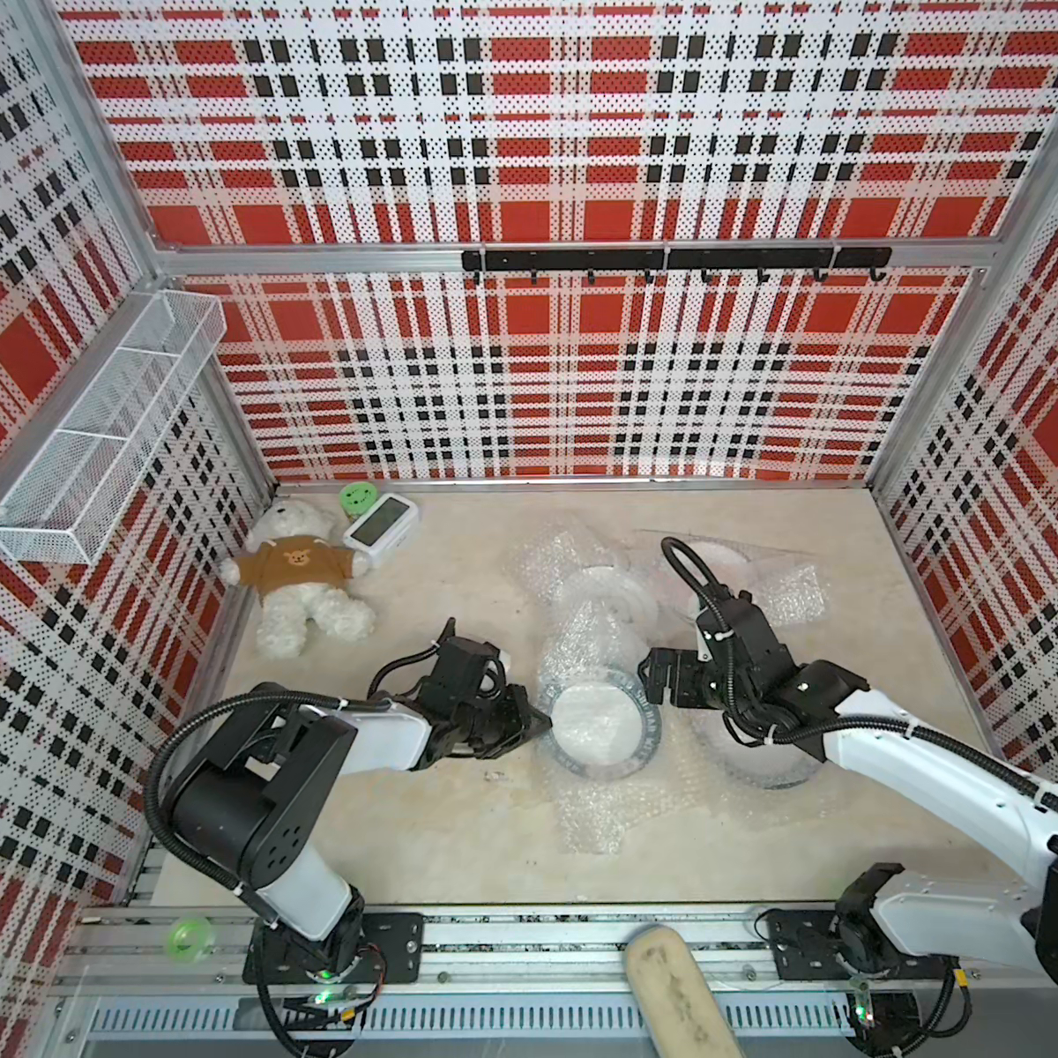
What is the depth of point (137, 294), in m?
0.884
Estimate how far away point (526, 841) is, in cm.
83.3
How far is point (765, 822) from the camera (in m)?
0.832
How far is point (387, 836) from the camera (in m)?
0.832
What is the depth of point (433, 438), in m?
1.218
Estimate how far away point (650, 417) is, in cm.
119.2
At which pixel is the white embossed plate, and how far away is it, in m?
(599, 614), 0.932 m
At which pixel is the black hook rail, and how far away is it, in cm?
(873, 260), 89.5 cm
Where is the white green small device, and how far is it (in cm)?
(384, 524), 111.3 cm
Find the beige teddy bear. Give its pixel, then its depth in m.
(293, 559), 1.015 m
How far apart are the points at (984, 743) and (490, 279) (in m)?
1.004
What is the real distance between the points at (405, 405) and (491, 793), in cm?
67.5
